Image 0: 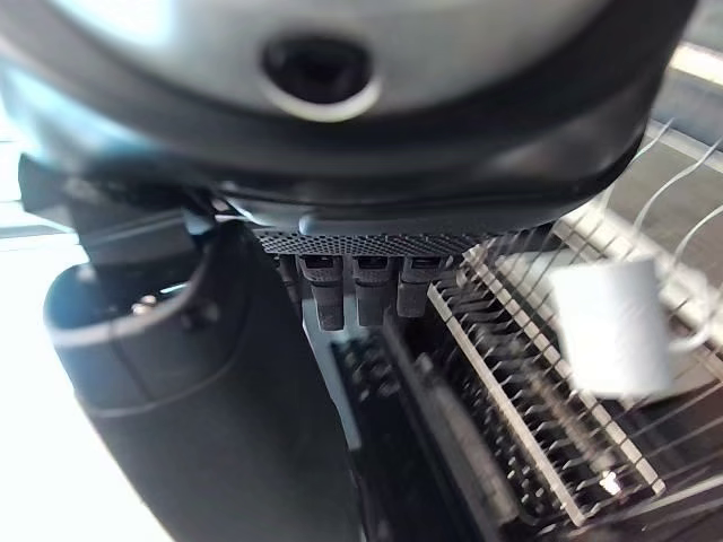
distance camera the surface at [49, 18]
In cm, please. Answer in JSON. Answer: {"value_cm": 3.7}
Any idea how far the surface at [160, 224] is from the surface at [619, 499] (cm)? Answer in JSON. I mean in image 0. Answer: {"value_cm": 42.5}
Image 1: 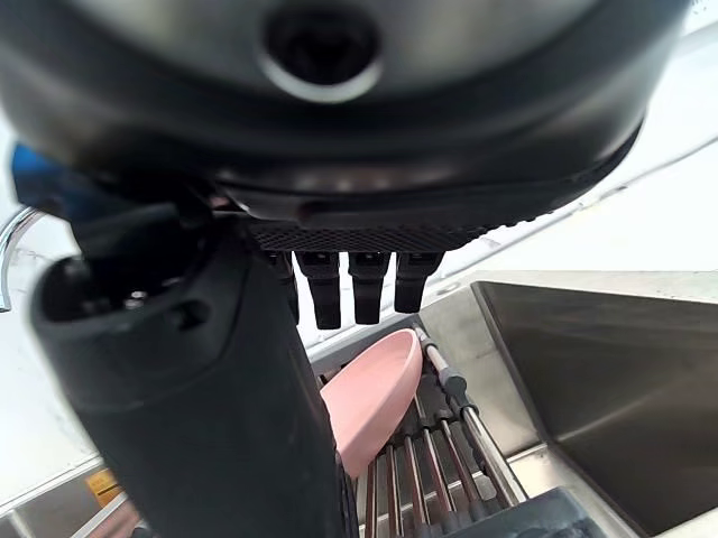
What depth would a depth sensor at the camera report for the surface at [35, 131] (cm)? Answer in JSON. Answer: {"value_cm": 4.9}
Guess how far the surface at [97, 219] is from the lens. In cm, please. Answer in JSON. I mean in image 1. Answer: {"value_cm": 5.1}
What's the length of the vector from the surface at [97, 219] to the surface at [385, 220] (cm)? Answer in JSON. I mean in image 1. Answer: {"value_cm": 4.7}
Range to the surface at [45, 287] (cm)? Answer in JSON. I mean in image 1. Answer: {"value_cm": 5.2}
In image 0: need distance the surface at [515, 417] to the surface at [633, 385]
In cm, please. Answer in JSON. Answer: {"value_cm": 14.4}
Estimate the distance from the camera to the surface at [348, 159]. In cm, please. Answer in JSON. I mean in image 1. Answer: {"value_cm": 5.4}
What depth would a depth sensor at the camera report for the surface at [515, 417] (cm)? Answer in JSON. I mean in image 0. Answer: {"value_cm": 36.9}
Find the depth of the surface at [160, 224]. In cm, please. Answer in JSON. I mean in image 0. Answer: {"value_cm": 5.2}
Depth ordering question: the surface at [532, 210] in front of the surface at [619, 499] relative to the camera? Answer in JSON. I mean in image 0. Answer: {"value": true}
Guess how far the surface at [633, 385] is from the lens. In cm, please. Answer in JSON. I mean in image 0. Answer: {"value_cm": 24.7}
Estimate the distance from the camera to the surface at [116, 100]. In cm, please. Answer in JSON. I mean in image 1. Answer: {"value_cm": 4.7}
